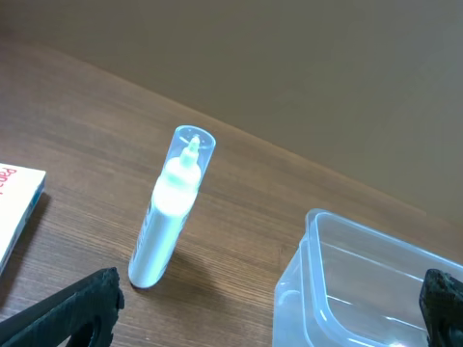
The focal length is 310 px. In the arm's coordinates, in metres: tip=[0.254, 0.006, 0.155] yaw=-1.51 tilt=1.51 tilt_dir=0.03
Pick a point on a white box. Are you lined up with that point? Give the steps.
White box: at (3, 187)
Going straight down, the gripper lands: below the picture
Offset right in the picture: about -0.171 m
Offset up in the picture: about 0.143 m
Picture right, in the arm's axes = (cos(yaw), sin(yaw)) = (cos(-1.51), sin(-1.51)) = (0.061, -0.998)
Picture up, in the arm's axes = (-sin(yaw), cos(yaw)) = (0.998, 0.061)
Move = offset right * picture right + offset up * picture up = -0.171 * (0.061, -0.998) + 0.143 * (0.998, 0.061) = (0.132, 0.179) m
Target = tip + move = (0.254, 0.006) + (0.132, 0.179) = (0.386, 0.185) m
Length of the move = sqrt(0.132^2 + 0.179^2) = 0.222 m
Lined up (within 0.02 m)? 0.222 >= 0.02, so no
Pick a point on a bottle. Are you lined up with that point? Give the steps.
Bottle: at (193, 143)
Going straight down, the gripper lands: below the picture
Offset right in the picture: about -0.044 m
Offset up in the picture: about 0.137 m
Picture right, in the arm's axes = (cos(yaw), sin(yaw)) = (cos(-1.51), sin(-1.51)) = (0.061, -0.998)
Picture up, in the arm's axes = (-sin(yaw), cos(yaw)) = (0.998, 0.061)
Move = offset right * picture right + offset up * picture up = -0.044 * (0.061, -0.998) + 0.137 * (0.998, 0.061) = (0.134, 0.052) m
Target = tip + move = (0.254, 0.006) + (0.134, 0.052) = (0.388, 0.058) m
Length of the move = sqrt(0.134^2 + 0.052^2) = 0.144 m
Lined up (within 0.02 m)? 0.144 >= 0.02, so no
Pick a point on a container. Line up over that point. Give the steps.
Container: at (350, 283)
Going straight down, the gripper lands: below the picture
Offset right in the picture: about 0.145 m
Offset up in the picture: about 0.150 m
Picture right, in the arm's axes = (cos(yaw), sin(yaw)) = (cos(-1.51), sin(-1.51)) = (0.061, -0.998)
Picture up, in the arm's axes = (-sin(yaw), cos(yaw)) = (0.998, 0.061)
Move = offset right * picture right + offset up * picture up = 0.145 * (0.061, -0.998) + 0.150 * (0.998, 0.061) = (0.159, -0.136) m
Target = tip + move = (0.254, 0.006) + (0.159, -0.136) = (0.413, -0.130) m
Length of the move = sqrt(0.159^2 + (-0.136)^2) = 0.209 m
Already lined up (within 0.02 m)? 0.209 >= 0.02, so no
